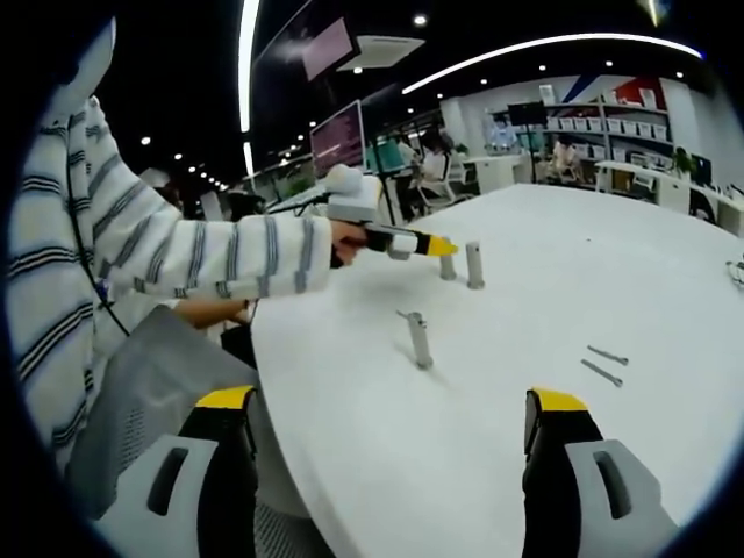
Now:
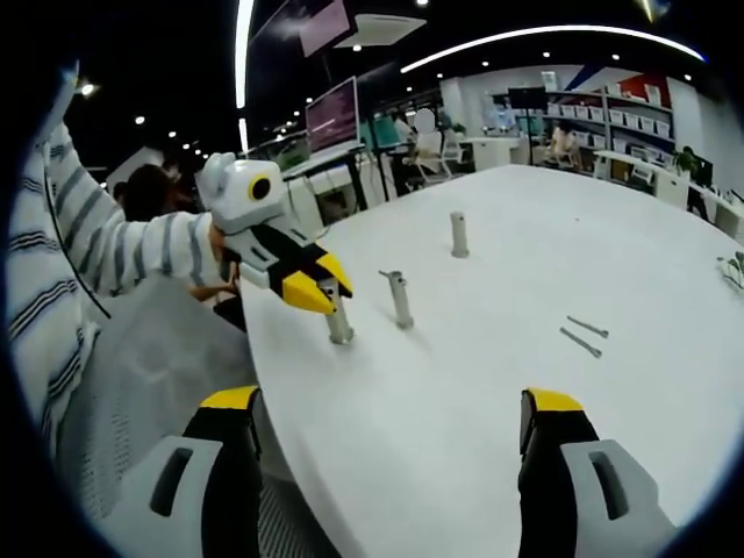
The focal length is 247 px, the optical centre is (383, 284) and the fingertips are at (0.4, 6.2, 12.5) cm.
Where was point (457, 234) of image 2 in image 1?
[472, 265]
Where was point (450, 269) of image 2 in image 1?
[466, 301]
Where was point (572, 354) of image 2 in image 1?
[593, 385]
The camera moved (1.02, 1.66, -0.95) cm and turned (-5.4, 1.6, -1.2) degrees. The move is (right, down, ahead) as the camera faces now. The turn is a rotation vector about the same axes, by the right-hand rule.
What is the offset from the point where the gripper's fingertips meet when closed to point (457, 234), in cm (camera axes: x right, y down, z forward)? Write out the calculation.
Same point in image 1: (472, 265)
Lens distortion: small
With the camera's turn undone = (472, 265) rotated by (5.4, -1.6, 1.2) degrees = (466, 243)
Disparity in x = 466 − 457 = 9 px, too small to triangulate
Estimated depth ≈ 32.9 cm
Right of the camera ≈ 10.3 cm
Down from the camera ≈ -7.0 cm
Offset = (right, down, depth) − fingertips = (10.3, -7.0, 32.9) − (0.4, 6.2, 12.5) = (9.9, -13.2, 20.4) cm
Would closing now pinch that exact spot? no
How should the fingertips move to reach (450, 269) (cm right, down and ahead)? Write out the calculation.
Same point in image 1: (466, 301)
Lens distortion: too large to triangulate
Estimated depth ≈ 32.5 cm
Right of the camera ≈ 9.0 cm
Down from the camera ≈ -2.1 cm
Offset = (right, down, depth) − fingertips = (9.0, -2.1, 32.5) − (0.4, 6.2, 12.5) = (8.6, -8.3, 20.0) cm
Would closing now pinch that exact spot? no
